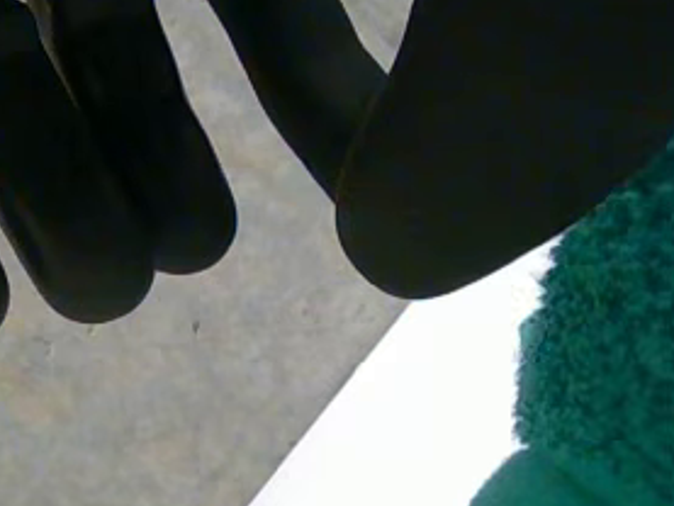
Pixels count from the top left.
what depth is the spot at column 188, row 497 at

The depth is 59.8 cm.

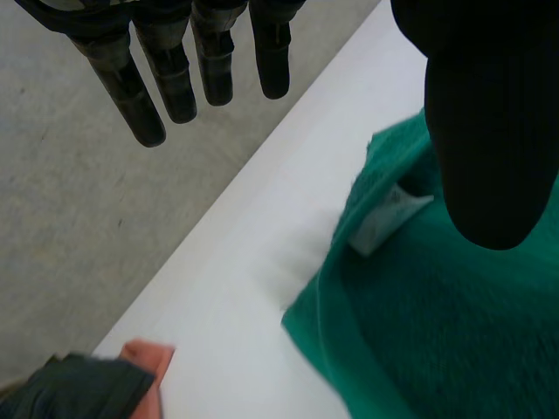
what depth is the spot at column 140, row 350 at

The depth is 34.8 cm.

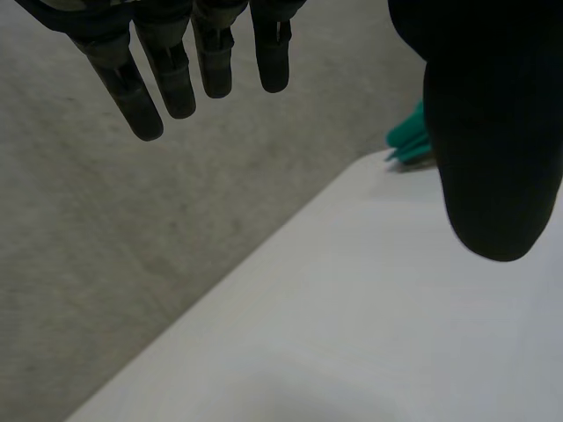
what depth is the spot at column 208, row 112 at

The depth is 72.3 cm.

